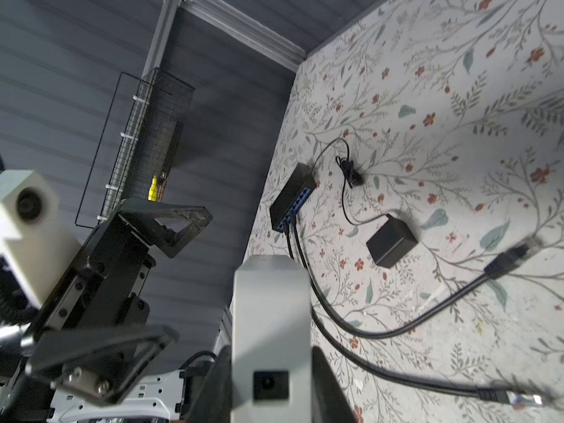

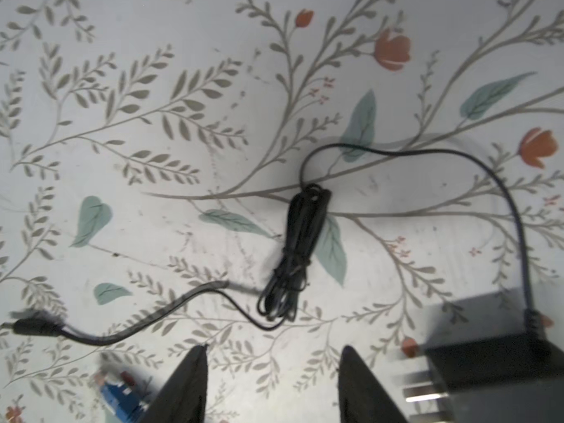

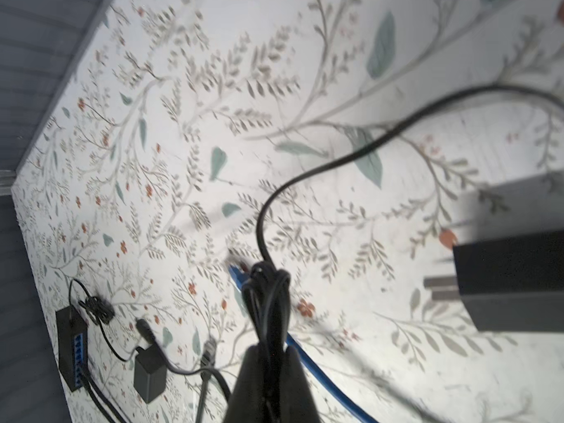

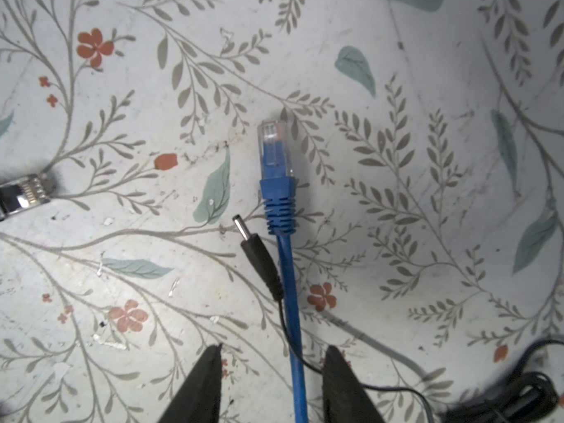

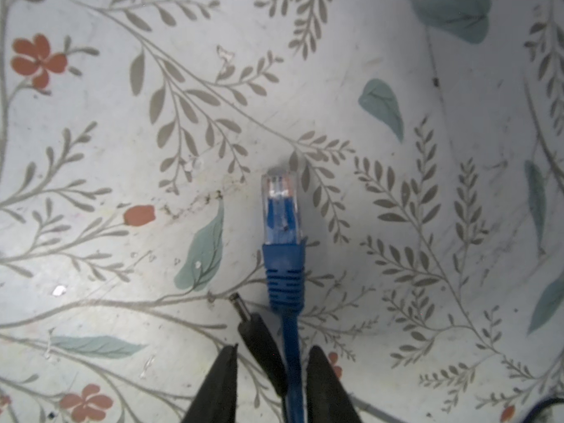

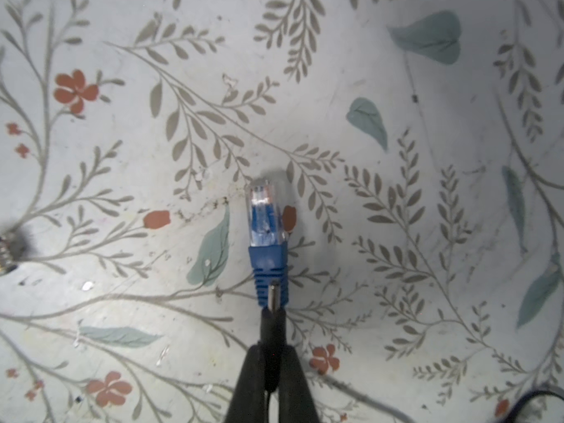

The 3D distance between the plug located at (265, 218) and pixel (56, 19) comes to 9.1cm.
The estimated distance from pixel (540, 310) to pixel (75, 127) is 22.3cm.
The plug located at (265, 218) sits 10.1cm from the camera.
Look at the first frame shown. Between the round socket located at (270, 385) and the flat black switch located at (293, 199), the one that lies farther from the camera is the flat black switch.
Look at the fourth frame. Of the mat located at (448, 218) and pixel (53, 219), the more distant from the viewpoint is the mat located at (448, 218).
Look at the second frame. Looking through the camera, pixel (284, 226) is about 14.0cm away.
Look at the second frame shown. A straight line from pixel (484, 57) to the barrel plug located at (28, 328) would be 26.8cm long.
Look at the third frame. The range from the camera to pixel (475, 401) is 15.7cm.
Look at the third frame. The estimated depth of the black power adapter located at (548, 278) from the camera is 10.9cm.
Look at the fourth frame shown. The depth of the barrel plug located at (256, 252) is 11.7cm.
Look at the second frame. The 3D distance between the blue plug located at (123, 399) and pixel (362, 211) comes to 15.8cm.
